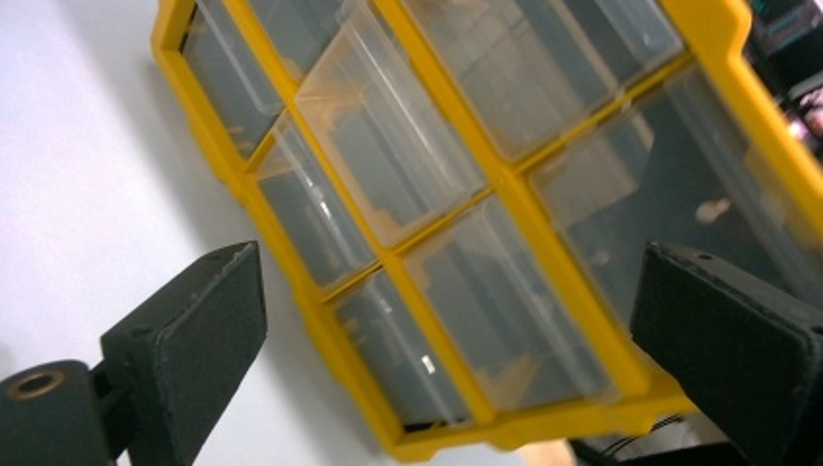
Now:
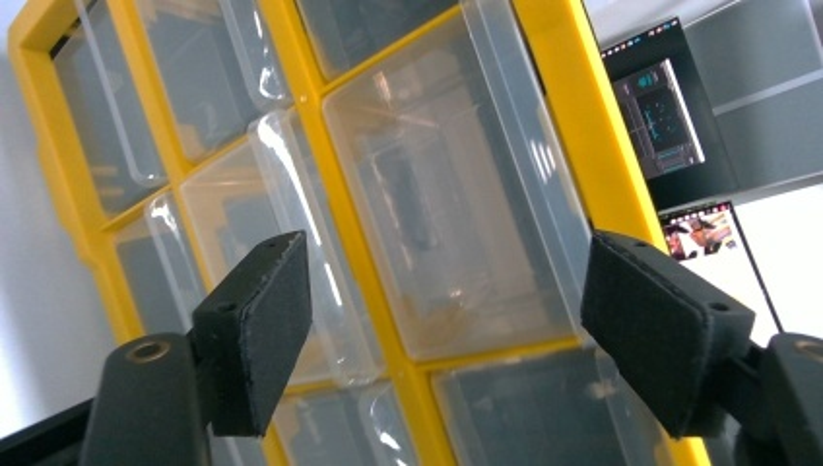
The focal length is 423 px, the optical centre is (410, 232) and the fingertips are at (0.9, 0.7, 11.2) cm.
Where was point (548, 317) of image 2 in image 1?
[613, 75]
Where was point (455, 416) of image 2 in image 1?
[554, 201]
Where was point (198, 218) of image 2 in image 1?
[313, 123]
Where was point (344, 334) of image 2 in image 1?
[451, 164]
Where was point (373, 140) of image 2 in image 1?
out of view
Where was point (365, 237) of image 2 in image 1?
[447, 74]
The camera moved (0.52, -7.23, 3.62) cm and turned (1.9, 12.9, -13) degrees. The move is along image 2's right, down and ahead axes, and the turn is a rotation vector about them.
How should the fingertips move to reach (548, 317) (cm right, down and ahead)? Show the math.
Same point in image 1: (613, 75)
Lens distortion: small
With the camera's turn undone = (613, 75) rotated by (-1.9, -12.9, 13) degrees = (530, 138)
Parallax in y = 138 - 317 = -179 px
Pixels from centre = 138 - 232 = -94 px
Depth = (focal length * move down - pixels from centre * move ahead) / parallax = (423 * (-7.23) - (-94) * 3.62) / (-179) = (-3058.29 - (-340.28)) / (-179) = -2718.01 / (-179) = 15.2 cm
Right of the camera = (x - centre x) * depth / focal length = (548 - 410) * 15.2 / 423 = 5.0 cm
Down from the camera = (y - centre y) * depth / focal length = (317 - 232) * 15.2 / 423 = 3.1 cm
Offset = (right, down, depth) - fingertips = (5.0, 3.1, 15.2) - (0.9, 0.7, 11.2) = (4.1, 2.4, 4.0) cm
Between the fingers? no
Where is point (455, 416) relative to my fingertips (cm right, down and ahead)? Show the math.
Same point in image 1: (554, 201)
Lens distortion: small
With the camera's turn undone = (554, 201) rotated by (-1.9, -12.9, 13) degrees = (456, 237)
Parallax in y = 237 - 416 = -179 px
Pixels from centre = 237 - 232 = 5 px
Depth = (focal length * move down - pixels from centre * move ahead) / parallax = (423 * (-7.23) - 5 * 3.62) / (-179) = (-3058.29 - 18.1) / (-179) = -3076.39 / (-179) = 17.2 cm
Right of the camera = (x - centre x) * depth / focal length = (455 - 410) * 17.2 / 423 = 1.8 cm
Down from the camera = (y - centre y) * depth / focal length = (416 - 232) * 17.2 / 423 = 7.5 cm
Offset = (right, down, depth) - fingertips = (1.8, 7.5, 17.2) - (0.9, 0.7, 11.2) = (0.9, 6.8, 6.0) cm
Between the fingers? no
